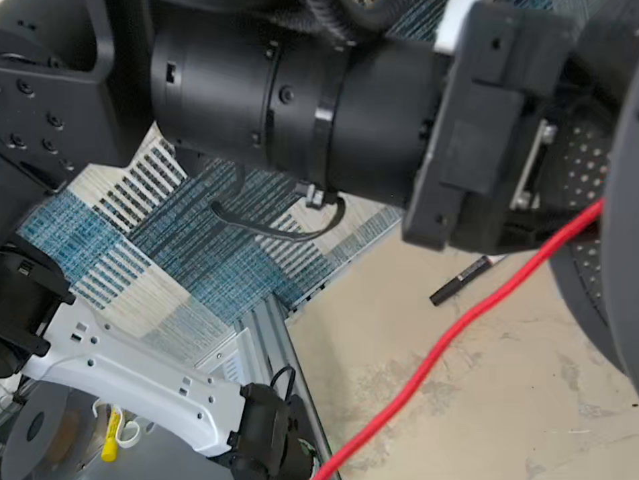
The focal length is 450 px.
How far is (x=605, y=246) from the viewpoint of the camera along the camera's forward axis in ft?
0.399

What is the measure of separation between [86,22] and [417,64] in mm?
125

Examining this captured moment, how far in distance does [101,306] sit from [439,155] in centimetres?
69.8

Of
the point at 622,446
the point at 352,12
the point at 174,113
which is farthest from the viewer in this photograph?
the point at 622,446

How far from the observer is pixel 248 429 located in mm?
428

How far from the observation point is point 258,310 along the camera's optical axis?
78.4 cm

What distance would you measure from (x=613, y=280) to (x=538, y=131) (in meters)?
0.051

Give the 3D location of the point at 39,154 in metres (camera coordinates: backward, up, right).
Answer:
(-0.184, 0.033, -0.117)

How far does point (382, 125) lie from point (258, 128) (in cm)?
4.4

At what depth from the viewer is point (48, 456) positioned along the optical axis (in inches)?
28.75

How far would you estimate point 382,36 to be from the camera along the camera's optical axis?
168mm

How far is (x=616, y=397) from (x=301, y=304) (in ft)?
1.486

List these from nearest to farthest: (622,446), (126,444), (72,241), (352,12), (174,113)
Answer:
(352,12) < (174,113) < (622,446) < (72,241) < (126,444)

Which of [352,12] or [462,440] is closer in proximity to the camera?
[352,12]

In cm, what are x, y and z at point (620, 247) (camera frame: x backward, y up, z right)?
(-12.0, -0.3, 7.4)

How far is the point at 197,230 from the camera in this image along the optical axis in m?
0.701

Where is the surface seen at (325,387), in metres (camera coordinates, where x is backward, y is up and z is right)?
(-0.597, -0.187, 0.005)

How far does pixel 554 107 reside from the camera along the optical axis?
0.521 ft

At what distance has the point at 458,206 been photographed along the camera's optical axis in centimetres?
14.0

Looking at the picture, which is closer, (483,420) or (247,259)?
(483,420)

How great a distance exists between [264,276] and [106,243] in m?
0.259

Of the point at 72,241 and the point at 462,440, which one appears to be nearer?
the point at 462,440

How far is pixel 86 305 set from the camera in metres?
0.375
